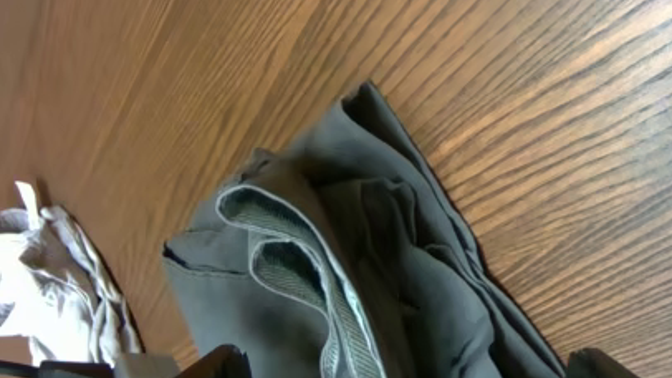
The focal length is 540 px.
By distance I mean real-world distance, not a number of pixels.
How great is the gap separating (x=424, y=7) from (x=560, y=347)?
0.625 feet

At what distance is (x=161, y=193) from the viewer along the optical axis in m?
0.521

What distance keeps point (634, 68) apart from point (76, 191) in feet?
2.030

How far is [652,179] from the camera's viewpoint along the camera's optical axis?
215mm

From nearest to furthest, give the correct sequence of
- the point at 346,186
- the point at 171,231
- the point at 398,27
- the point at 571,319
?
the point at 571,319, the point at 398,27, the point at 346,186, the point at 171,231

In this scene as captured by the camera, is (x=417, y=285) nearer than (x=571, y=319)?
No

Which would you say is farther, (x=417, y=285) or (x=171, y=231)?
(x=171, y=231)

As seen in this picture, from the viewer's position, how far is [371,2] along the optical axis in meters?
0.298

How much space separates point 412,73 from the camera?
0.952 ft

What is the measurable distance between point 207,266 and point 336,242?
204 millimetres

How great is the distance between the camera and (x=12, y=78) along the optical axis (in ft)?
2.217

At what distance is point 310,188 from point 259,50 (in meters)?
0.112

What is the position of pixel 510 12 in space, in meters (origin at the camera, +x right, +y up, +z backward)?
(0.082, 0.083, -0.242)

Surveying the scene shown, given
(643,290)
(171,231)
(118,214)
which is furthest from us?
(118,214)

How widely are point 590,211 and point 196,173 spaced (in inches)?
13.03

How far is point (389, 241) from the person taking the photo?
0.317 metres

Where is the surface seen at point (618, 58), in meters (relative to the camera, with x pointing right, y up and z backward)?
(0.120, 0.055, -0.213)

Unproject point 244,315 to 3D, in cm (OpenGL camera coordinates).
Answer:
(-7.0, -9.9, -43.6)

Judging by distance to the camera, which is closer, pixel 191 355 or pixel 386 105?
pixel 386 105

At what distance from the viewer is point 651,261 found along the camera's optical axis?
22.4 centimetres

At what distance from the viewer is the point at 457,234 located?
292mm

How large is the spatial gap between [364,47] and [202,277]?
248 mm

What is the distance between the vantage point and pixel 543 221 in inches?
10.11
